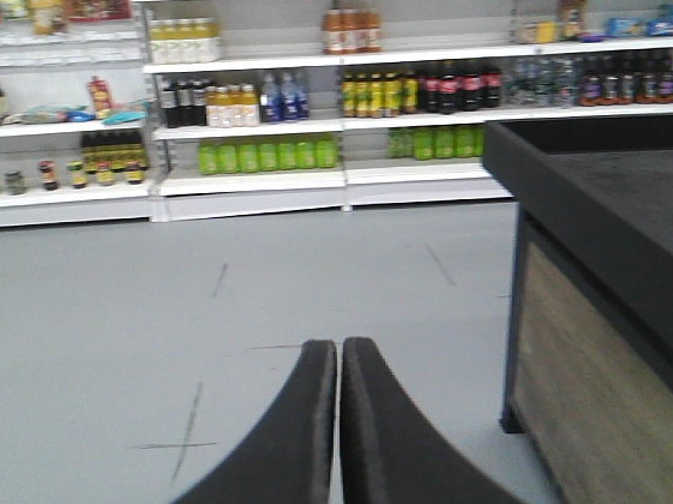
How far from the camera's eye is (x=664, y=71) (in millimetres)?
2809

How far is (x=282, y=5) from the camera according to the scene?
283.9 centimetres

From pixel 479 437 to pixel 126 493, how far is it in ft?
2.655

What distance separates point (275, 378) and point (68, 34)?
211.5 centimetres

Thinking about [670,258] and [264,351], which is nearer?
[670,258]

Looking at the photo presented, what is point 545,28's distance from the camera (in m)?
2.776

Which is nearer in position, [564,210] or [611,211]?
[611,211]

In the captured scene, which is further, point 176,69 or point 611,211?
point 176,69

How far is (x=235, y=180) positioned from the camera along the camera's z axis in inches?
114.19

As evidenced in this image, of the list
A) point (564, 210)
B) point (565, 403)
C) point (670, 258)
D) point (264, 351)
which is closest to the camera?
point (670, 258)

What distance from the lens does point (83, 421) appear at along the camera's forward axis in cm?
154.8

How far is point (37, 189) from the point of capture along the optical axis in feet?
9.550

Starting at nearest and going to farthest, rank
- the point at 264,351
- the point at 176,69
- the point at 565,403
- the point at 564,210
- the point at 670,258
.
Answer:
the point at 670,258, the point at 564,210, the point at 565,403, the point at 264,351, the point at 176,69

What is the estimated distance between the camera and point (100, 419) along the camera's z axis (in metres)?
1.555

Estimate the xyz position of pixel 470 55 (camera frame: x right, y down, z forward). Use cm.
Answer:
(62.2, -91.3, 274.7)

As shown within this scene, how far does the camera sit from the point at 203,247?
2546 mm

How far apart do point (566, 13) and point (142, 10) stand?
203.0cm

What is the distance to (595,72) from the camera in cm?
284.2

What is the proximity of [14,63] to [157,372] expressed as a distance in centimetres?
199.3

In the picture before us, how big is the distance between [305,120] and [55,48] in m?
1.250

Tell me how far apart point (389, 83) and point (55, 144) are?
5.632 feet

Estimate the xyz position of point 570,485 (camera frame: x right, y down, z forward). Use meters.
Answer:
(0.423, 0.422, 1.100)

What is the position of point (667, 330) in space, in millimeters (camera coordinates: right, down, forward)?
(363, 86, 661)
